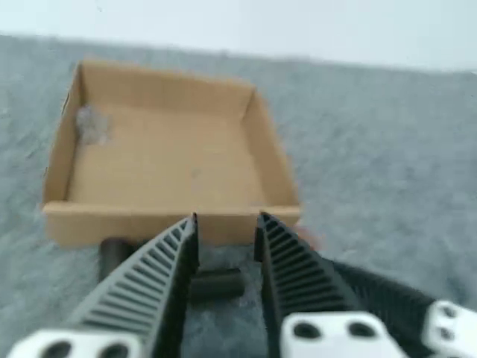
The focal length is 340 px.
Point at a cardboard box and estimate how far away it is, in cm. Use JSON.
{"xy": [192, 147], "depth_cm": 28.1}
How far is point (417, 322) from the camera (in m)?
0.13
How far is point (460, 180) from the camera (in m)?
0.33
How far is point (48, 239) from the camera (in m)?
0.21
